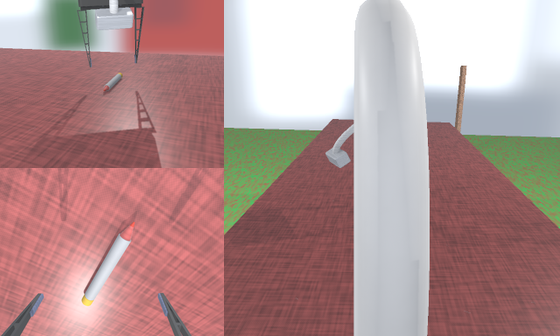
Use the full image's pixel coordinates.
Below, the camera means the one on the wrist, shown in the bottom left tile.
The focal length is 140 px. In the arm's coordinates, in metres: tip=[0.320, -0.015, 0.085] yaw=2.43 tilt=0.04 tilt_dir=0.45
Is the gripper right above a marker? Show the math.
Marker: at (108, 264)
Spot straight below the gripper: (103, 271)
Error right in the image: about 0.006 m
Error up in the image: about 0.007 m
Image right, in the arm's axes = (cos(yaw), sin(yaw)) = (cos(2.43), sin(2.43)) = (-0.757, 0.653)
Image up, in the arm's axes = (-sin(yaw), cos(yaw)) = (-0.653, -0.757)
Move = error right * image right + error up * image up = 0.006 * (-0.757, 0.653) + 0.007 * (-0.653, -0.757) = (-0.009, -0.001) m
New position = tip + move = (0.320, -0.015) + (-0.009, -0.001) = (0.311, -0.016) m
Length of the move = sqrt((-0.009)^2 + (-0.001)^2) = 0.009 m
Lined up (within 0.02 m)? 0.009 < 0.02, so yes
